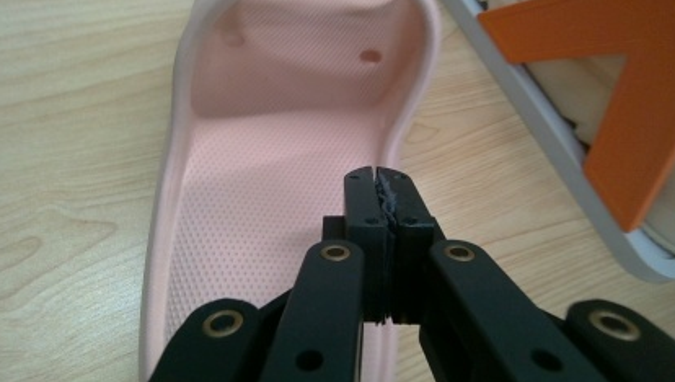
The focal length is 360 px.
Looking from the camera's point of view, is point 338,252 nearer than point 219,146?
Yes

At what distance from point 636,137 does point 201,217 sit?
188mm

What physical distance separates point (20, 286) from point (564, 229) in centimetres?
23.6

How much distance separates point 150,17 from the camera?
6.94 inches

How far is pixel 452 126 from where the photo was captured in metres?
0.191

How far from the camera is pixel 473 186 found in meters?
0.179

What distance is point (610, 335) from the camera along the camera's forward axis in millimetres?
54

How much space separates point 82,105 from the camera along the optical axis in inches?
6.00

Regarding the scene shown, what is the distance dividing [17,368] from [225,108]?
0.383 feet

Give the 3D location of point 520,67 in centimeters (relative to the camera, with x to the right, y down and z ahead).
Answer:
(10.5, -7.0, 20.1)

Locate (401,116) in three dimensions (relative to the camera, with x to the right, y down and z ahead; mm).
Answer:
(33, -38, 180)

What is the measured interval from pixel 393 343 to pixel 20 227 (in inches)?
5.82

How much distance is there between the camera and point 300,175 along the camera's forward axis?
0.517ft

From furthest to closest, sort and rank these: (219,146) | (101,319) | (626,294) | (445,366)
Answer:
(626,294) → (219,146) → (101,319) → (445,366)

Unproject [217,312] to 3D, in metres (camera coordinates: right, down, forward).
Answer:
(-0.021, 0.021, 0.060)

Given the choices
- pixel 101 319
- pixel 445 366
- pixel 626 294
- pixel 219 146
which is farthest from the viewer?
pixel 626 294

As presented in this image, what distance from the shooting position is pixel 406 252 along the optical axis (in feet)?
0.268

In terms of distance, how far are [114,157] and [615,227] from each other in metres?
0.237

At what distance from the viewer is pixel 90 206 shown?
138 millimetres

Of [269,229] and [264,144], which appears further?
[264,144]

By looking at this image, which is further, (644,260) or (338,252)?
(644,260)

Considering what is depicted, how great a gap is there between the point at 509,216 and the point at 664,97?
0.077 meters

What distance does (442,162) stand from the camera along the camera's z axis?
0.593 feet
